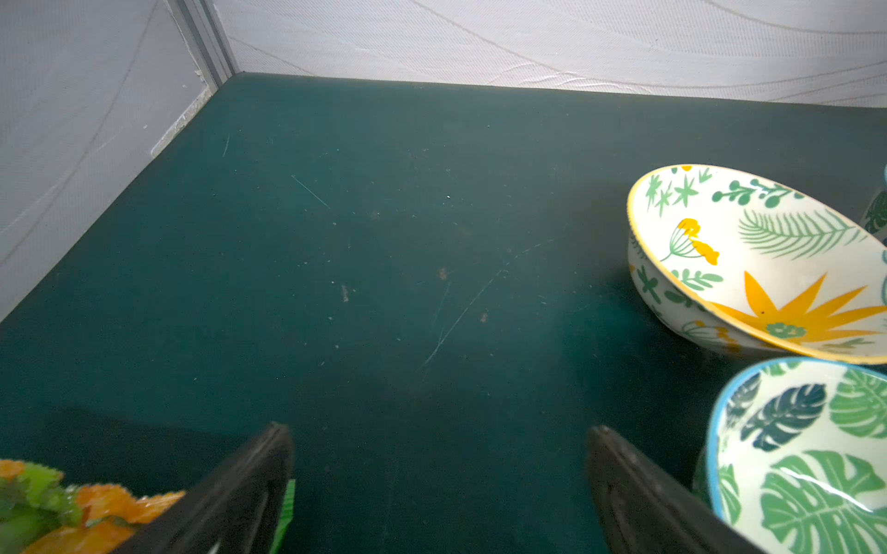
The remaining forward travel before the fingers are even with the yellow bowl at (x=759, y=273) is 0.102 meters.
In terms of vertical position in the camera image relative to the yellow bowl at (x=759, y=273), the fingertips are further down.
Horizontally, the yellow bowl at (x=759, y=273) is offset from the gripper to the right.
